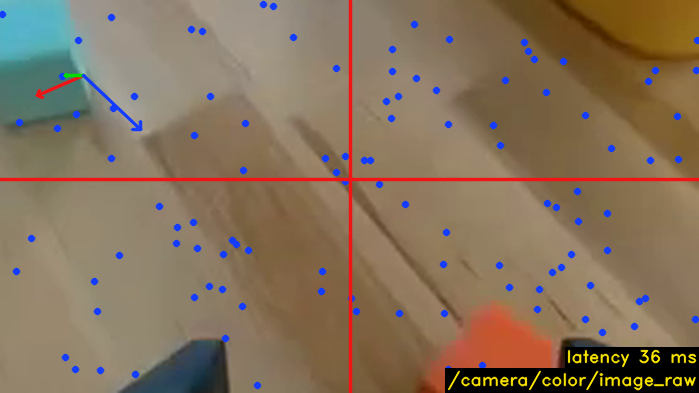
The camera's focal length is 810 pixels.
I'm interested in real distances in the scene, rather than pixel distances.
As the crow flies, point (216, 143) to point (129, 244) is 1.7 in.
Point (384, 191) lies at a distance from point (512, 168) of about 1.6 in.
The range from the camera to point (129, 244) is 9.4 in.
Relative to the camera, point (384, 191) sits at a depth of 9.9 in.
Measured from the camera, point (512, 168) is 10.1 in away.
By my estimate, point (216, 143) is 10.2 in from the camera.
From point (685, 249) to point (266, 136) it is 5.2 in.
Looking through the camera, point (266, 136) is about 10.3 in away.
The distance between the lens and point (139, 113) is 10.5 in.
